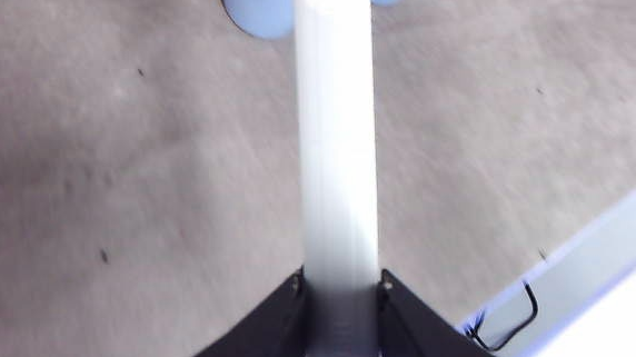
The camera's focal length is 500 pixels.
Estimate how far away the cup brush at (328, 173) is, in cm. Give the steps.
Physical size ≈ 1.7 cm
Edge pixels: (301, 175), (374, 172)
Size in the image = √((374 − 301)² + (175 − 172)²) = 73 px
Distance = focal length × physical size ÷ size in the image = 500 × 1.7 ÷ 73 = 11.6 cm
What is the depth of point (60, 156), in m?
0.288
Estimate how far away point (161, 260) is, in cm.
29.1
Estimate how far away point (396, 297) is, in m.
0.112
